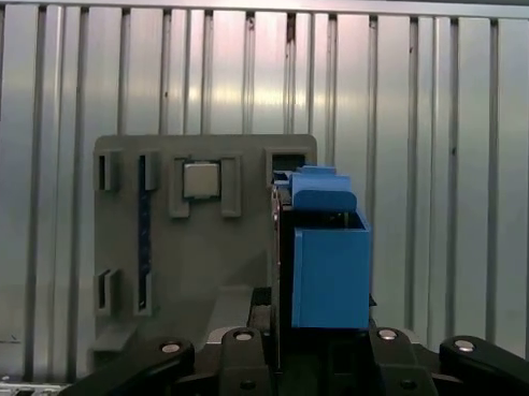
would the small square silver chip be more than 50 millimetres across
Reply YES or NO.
NO.
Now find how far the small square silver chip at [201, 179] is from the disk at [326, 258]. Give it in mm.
About 289 millimetres.
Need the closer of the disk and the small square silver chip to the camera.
The disk.
